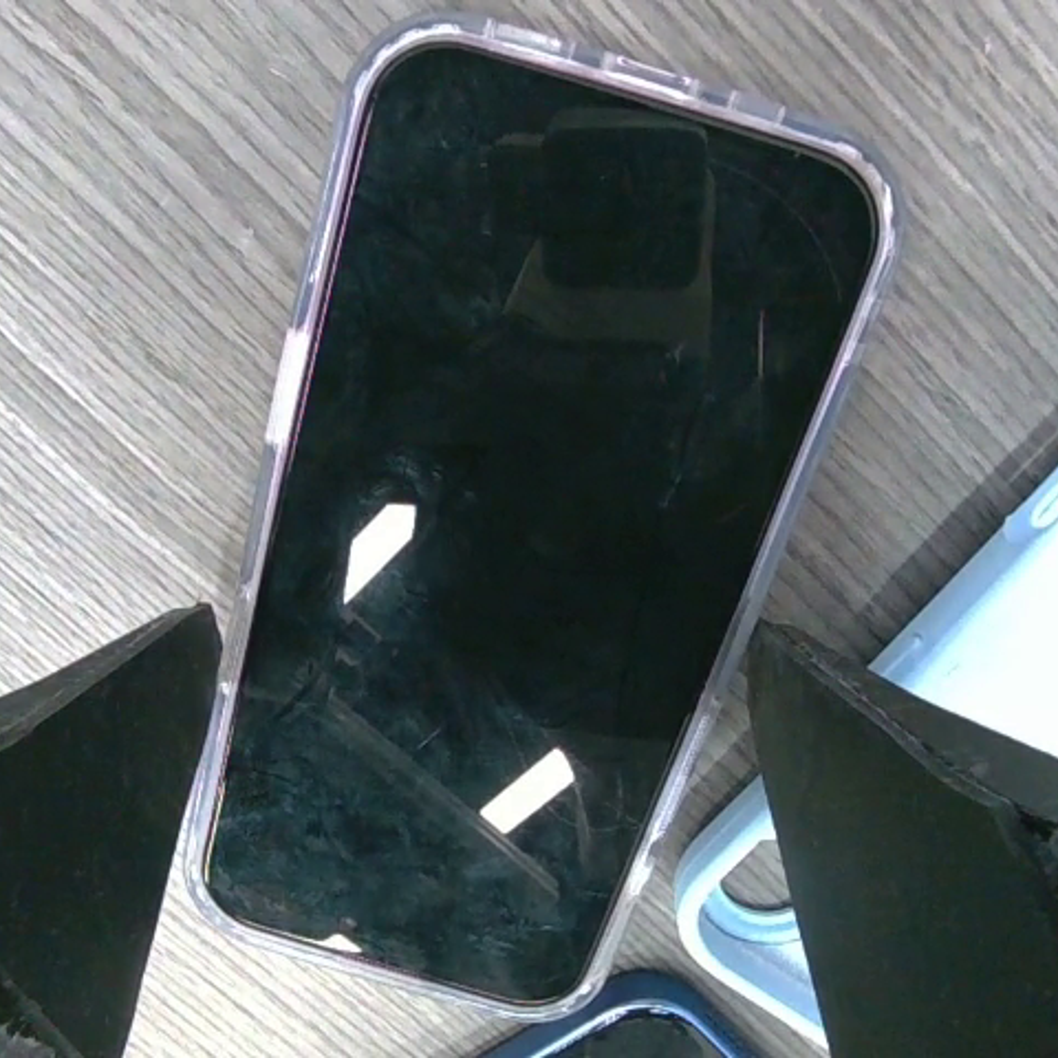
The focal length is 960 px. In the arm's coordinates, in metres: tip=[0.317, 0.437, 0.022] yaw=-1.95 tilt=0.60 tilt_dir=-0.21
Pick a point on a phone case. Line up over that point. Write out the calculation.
Phone case: at (618, 76)
Going straight down, the gripper lands at: (477, 638)
Offset right in the picture ≈ 0.019 m
Offset up in the picture ≈ 0.080 m
Picture right, in the arm's axes = (cos(yaw), sin(yaw)) = (cos(-1.95), sin(-1.95)) = (-0.370, -0.929)
Picture up, in the arm's axes = (-sin(yaw), cos(yaw)) = (0.929, -0.370)
Move = offset right · picture right + offset up · picture up = 0.019 · (-0.370, -0.929) + 0.080 · (0.929, -0.370) = (0.067, -0.047) m
Target = tip + move = (0.317, 0.437) + (0.067, -0.047) = (0.384, 0.390) m
Length of the move = √(0.067² + (-0.047)²) = 0.082 m
Already lined up (within 0.02 m)? 0.082 ≥ 0.02, so no
